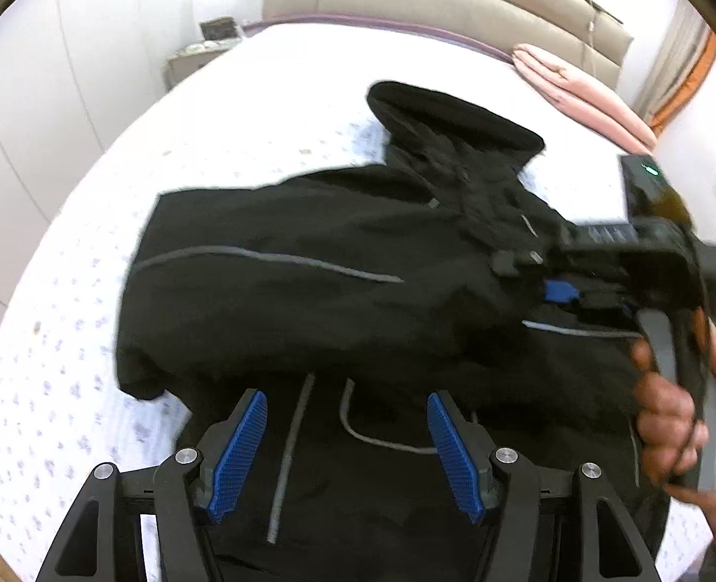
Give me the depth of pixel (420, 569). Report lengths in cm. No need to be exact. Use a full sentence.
Pixel (420, 569) lies at roughly 13 cm from the camera.
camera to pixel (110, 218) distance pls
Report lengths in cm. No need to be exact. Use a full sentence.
The z-distance from the camera to pixel (110, 218) is 29 cm.
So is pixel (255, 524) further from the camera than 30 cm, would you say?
nope
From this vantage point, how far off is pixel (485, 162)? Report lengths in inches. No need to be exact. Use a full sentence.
The z-distance from the camera to pixel (485, 162) is 14 in.
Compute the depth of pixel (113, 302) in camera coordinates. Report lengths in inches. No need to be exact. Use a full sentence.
The estimated depth of pixel (113, 302) from the camera is 9 in.
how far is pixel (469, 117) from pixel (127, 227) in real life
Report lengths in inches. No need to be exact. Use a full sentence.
Measured in 3D, the distance from pixel (127, 227) to pixel (469, 117) is 19 in.
